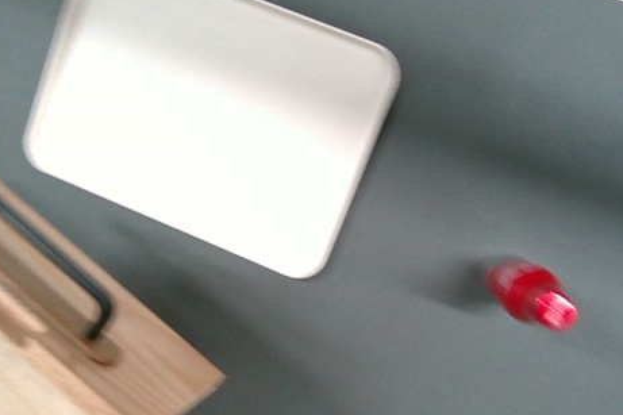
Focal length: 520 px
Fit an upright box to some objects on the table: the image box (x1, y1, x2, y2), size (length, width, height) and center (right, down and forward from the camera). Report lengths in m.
1. red bottle: [485, 258, 578, 331]; [0.047, 0.043, 0.180]; [0.193, 0.074, 0.473] m

